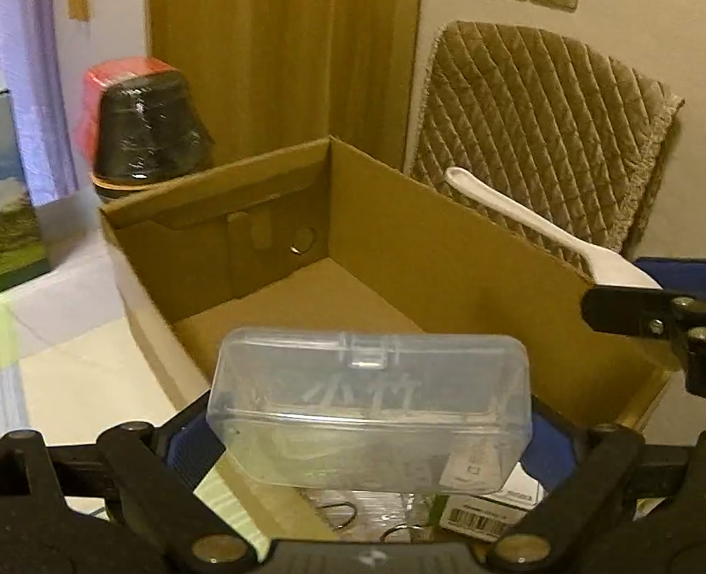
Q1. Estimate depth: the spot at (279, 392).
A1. 12.7 cm

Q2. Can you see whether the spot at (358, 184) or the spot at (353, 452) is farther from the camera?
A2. the spot at (358, 184)

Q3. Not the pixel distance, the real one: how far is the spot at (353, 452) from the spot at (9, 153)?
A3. 44.9 cm

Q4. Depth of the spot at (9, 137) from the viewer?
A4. 38.7 cm

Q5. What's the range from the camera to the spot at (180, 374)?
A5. 26.3 cm

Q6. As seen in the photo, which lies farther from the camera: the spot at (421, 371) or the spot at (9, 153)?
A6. the spot at (9, 153)

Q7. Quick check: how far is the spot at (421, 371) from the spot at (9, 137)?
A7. 45.1 cm

